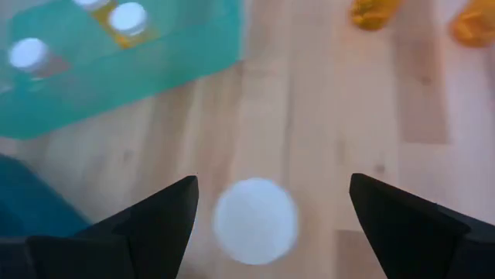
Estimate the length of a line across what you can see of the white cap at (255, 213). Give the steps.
True size ≈ 4.5 cm
Edge pixels: (255, 178), (255, 264)
Size in the image = 264 - 178 = 86 px
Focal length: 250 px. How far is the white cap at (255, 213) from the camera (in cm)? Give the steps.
Distance from the camera = focal length × true size / size in the image = 250 × 4.5 / 86 = 13.1 cm
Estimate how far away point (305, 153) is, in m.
0.21
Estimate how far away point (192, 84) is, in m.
0.24
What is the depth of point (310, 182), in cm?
20.3
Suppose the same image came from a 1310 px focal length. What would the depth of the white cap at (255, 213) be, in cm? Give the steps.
Distance from the camera = focal length × true size / size in the image = 1310 × 4.5 / 86 = 68.5 cm
